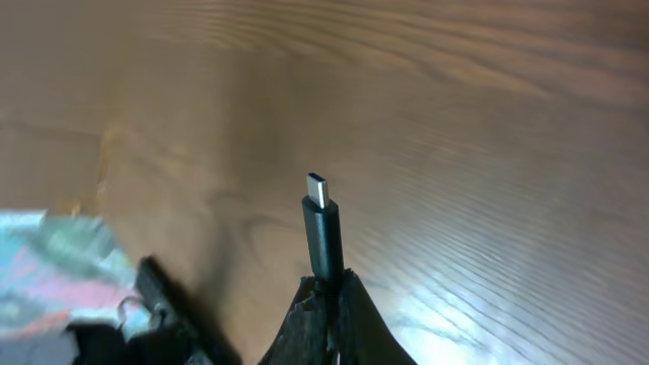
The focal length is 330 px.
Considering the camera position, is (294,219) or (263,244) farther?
(263,244)

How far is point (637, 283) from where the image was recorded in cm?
18.4

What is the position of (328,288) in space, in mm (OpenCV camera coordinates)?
(2, 28, 87)

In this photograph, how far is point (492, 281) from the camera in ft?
0.759

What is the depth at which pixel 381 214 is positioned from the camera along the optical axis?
0.962ft

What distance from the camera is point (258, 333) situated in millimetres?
390

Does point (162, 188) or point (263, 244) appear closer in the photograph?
point (263, 244)

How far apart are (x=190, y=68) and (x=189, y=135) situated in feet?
0.381

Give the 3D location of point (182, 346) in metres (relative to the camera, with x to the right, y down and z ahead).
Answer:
(-0.177, 0.211, 0.416)

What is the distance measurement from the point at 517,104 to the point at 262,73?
0.980ft

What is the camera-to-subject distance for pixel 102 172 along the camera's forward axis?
32.16 inches

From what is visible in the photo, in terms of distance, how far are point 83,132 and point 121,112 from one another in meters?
0.111

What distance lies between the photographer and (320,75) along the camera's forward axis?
1.158 feet

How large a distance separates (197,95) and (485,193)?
1.485 feet

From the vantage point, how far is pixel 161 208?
584 mm

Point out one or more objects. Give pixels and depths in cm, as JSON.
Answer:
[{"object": "connector", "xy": [323, 238], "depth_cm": 8.6}]

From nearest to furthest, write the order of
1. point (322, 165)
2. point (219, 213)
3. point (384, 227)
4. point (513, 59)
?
point (513, 59) < point (384, 227) < point (322, 165) < point (219, 213)

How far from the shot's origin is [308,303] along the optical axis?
7.5cm
